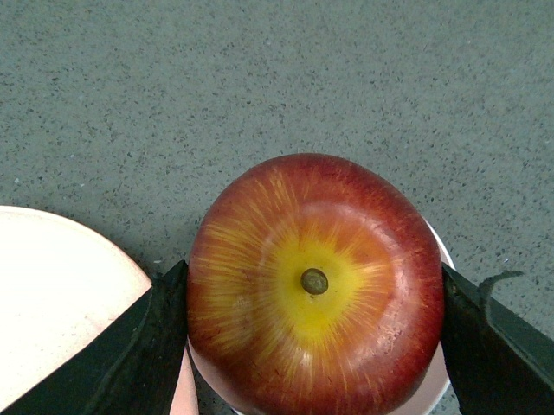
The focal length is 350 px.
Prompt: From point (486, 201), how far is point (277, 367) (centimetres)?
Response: About 21.2 cm, straight-line.

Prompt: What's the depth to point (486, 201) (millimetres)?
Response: Maybe 231 mm.

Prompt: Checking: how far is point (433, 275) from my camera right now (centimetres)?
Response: I'd estimate 8.6 cm.

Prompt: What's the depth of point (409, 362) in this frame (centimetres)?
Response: Roughly 8.0 cm.

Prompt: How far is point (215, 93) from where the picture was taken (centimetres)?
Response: Somewhere near 25.0 cm.

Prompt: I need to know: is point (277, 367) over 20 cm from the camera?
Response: No.

